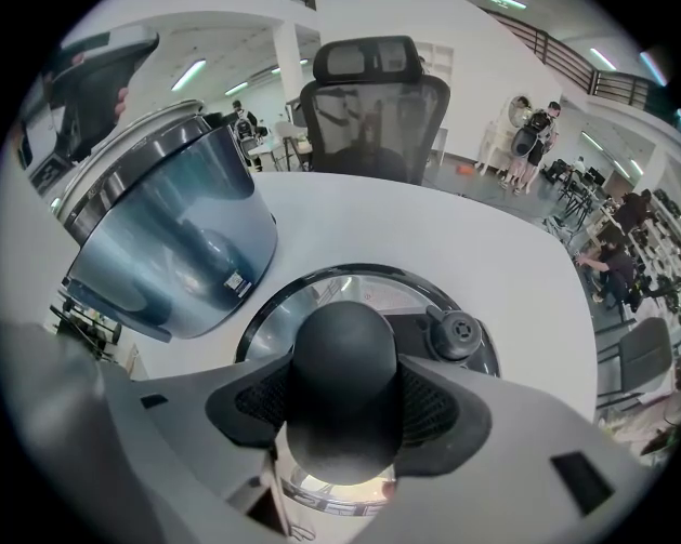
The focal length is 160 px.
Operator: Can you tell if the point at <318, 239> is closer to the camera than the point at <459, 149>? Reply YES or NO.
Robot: YES
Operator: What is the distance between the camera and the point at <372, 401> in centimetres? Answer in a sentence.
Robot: In this image, the depth of the point at <372, 401> is roughly 6.8 cm.
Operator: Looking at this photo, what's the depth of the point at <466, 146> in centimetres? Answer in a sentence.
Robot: Seen from the camera, the point at <466, 146> lies at a depth of 197.1 cm.
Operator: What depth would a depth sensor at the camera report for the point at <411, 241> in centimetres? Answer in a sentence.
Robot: From the lens, the point at <411, 241> is about 21.4 cm away.
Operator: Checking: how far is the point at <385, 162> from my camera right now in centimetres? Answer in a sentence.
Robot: The depth of the point at <385, 162> is 51.8 cm.
